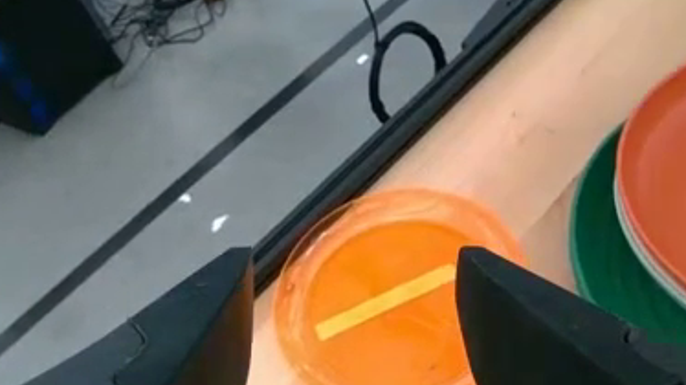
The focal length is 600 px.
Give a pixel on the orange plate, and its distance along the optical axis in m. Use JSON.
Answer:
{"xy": [386, 323], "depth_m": 0.364}

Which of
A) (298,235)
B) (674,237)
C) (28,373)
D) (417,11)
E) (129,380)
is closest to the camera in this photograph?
(129,380)

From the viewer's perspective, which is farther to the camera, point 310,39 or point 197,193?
point 310,39

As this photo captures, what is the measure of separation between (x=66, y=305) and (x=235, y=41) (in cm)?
112.3

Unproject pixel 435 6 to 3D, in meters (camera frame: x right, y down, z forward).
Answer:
(0.310, -0.632, 2.030)

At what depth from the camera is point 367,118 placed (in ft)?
5.659

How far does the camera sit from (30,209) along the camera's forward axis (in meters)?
1.862

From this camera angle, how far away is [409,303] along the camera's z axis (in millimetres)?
369

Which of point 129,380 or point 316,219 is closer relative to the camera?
point 129,380

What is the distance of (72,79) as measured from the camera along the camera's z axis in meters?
2.132

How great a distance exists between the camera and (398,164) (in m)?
0.441

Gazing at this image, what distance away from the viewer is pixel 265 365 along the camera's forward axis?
36.4cm

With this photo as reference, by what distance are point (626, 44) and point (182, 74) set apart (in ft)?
6.147

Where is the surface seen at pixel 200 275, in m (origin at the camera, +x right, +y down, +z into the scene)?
(-0.022, 0.013, 0.090)

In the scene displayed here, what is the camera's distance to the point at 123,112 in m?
2.067

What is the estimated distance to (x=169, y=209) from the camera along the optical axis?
5.565 ft

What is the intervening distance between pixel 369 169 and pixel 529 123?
120 millimetres

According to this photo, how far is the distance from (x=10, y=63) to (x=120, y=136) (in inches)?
17.97
